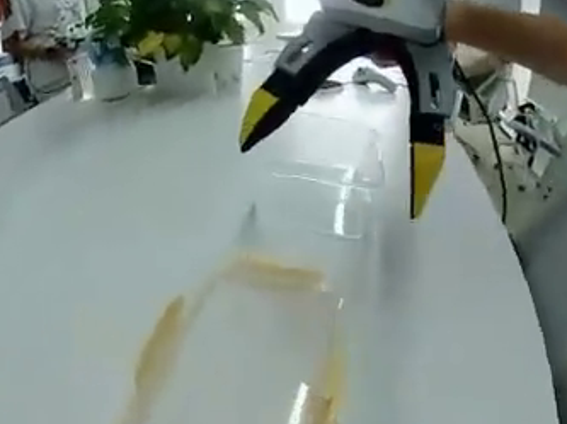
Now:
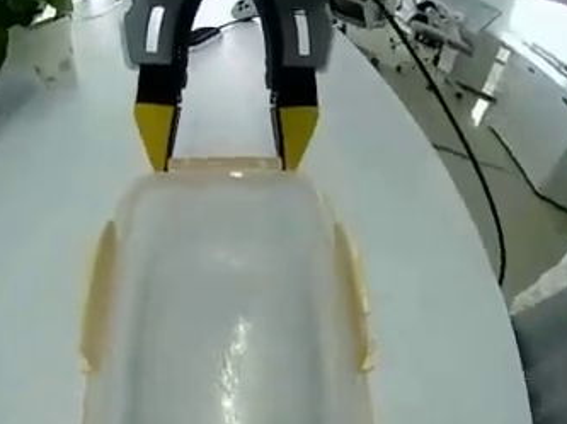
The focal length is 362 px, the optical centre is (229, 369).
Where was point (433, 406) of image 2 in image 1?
[443, 235]
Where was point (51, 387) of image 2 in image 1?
[217, 183]
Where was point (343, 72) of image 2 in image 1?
hidden
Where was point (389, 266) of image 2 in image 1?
hidden
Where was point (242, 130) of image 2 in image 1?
[347, 129]
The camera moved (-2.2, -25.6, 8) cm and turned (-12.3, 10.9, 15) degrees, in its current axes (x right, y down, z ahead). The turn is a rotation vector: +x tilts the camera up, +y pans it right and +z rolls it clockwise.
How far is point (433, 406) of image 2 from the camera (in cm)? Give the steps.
Match in image 1: (443, 235)
Lens distortion: too large to triangulate
Depth by eye: about 19.9 cm
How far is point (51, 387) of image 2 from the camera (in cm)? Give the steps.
Match in image 1: (217, 183)
Lens distortion: too large to triangulate
Depth by eye: about 20.2 cm
